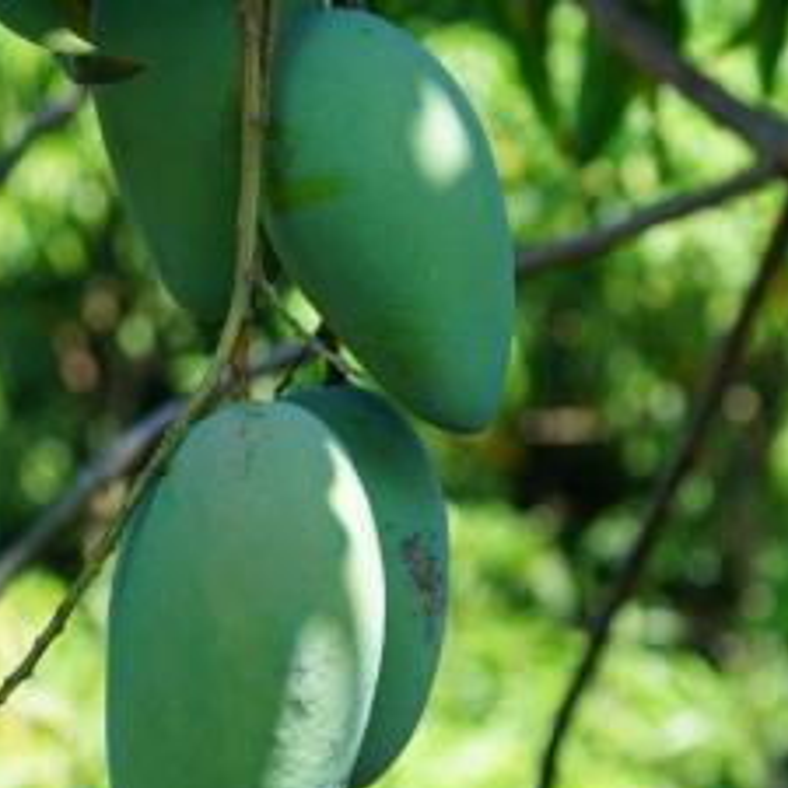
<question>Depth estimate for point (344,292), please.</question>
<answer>Around 44.1 inches.</answer>
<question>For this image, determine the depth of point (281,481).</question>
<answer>Around 42.3 inches.</answer>
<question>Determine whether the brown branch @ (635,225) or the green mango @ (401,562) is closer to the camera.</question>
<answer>The green mango.</answer>
